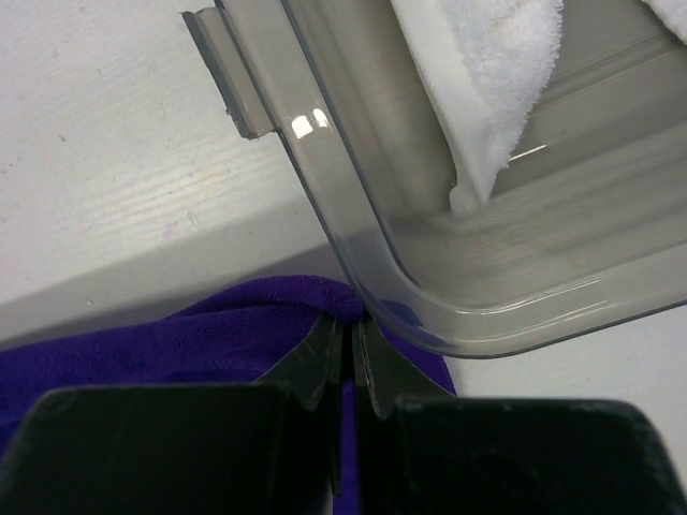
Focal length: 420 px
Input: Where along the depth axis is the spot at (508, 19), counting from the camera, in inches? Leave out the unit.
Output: 6.0
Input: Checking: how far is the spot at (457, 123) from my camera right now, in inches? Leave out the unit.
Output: 6.4
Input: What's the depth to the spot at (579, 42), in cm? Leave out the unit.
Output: 17.5
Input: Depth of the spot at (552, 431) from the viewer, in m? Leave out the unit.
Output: 0.032
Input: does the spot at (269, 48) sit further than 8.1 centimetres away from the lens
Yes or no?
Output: yes
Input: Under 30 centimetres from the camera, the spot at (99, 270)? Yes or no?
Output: yes
